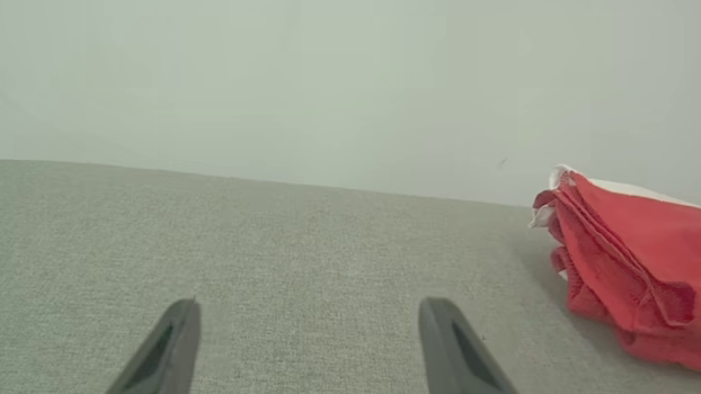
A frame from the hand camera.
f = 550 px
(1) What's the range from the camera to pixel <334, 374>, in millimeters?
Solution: 250 millimeters
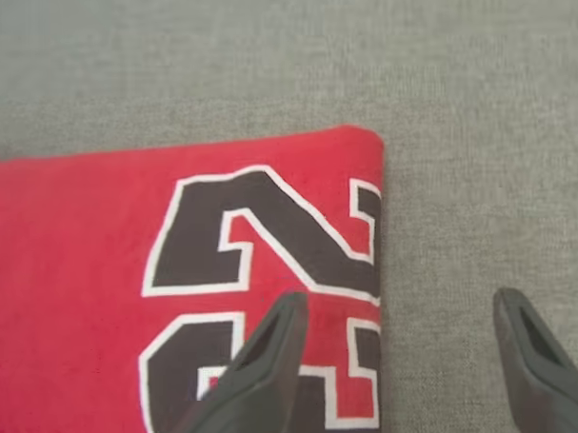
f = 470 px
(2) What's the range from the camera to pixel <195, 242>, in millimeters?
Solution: 149 millimeters
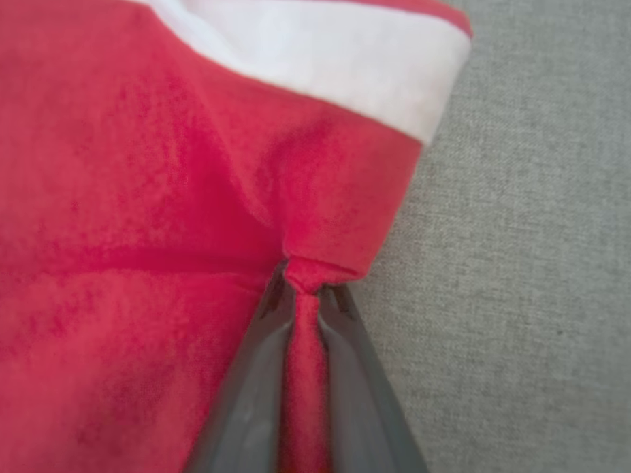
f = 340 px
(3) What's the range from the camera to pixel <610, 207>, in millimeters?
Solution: 100 millimeters
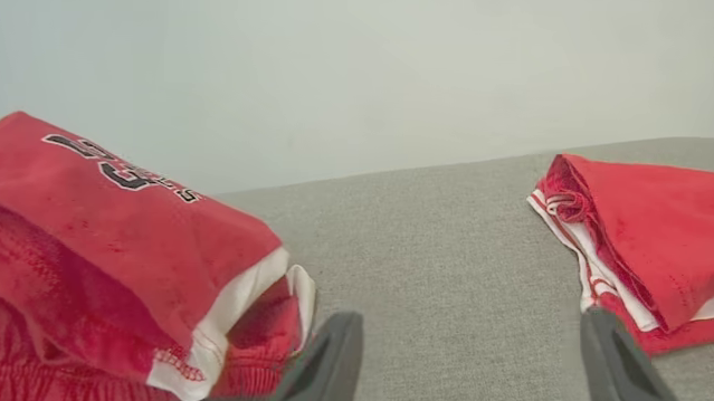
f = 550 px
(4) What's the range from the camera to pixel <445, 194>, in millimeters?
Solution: 430 millimeters
